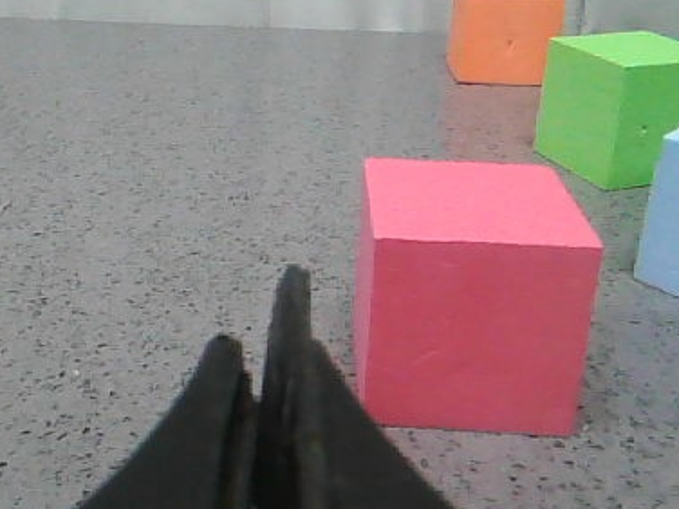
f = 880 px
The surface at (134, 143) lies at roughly 46.5 cm from the camera.
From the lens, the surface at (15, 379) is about 26.9 cm away.
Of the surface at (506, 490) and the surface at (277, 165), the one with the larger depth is the surface at (277, 165).
